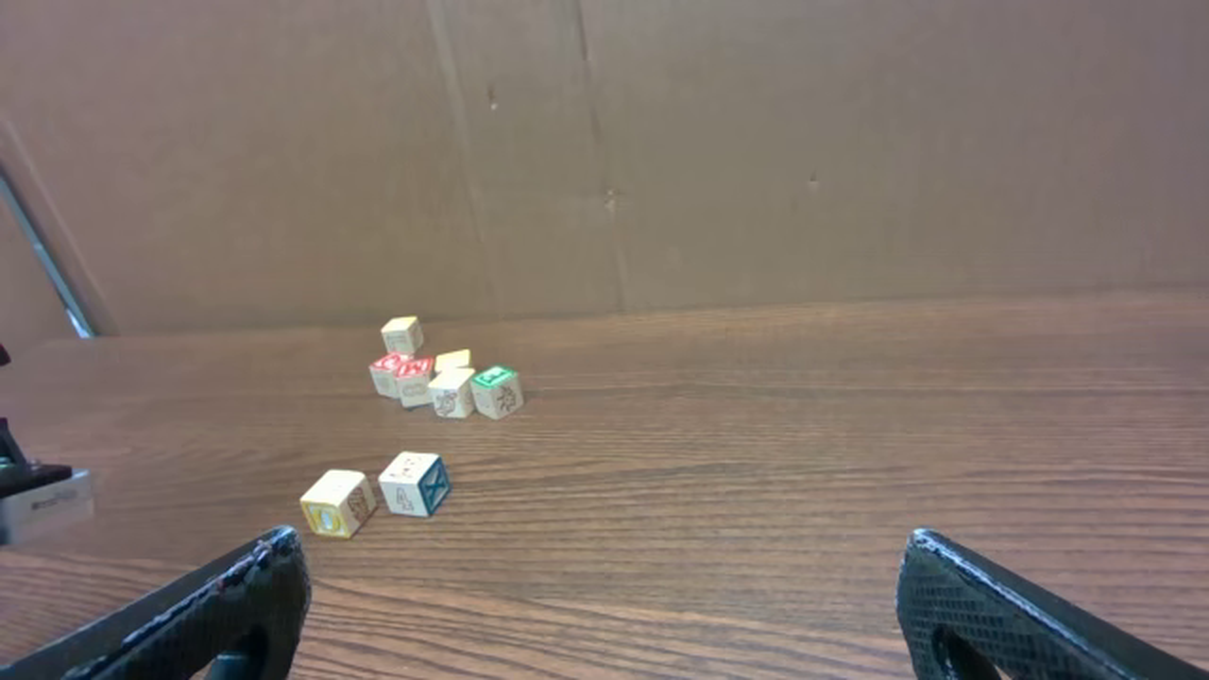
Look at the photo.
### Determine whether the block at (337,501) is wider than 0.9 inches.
Yes

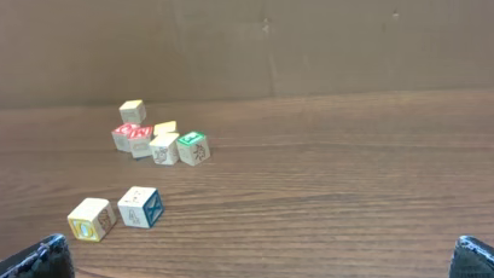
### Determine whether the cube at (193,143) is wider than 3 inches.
No

